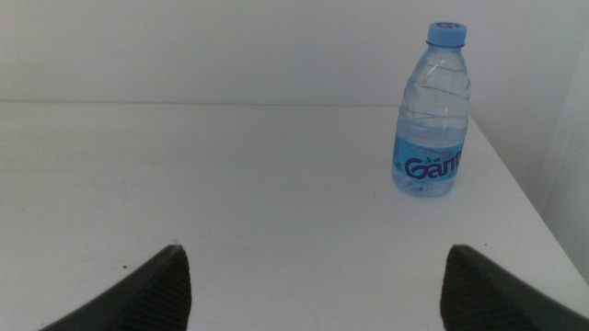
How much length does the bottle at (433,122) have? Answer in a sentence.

It's about 6.5 inches long.

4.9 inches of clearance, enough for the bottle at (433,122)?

yes

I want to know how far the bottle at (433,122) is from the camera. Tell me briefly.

About 15.3 inches from the camera.

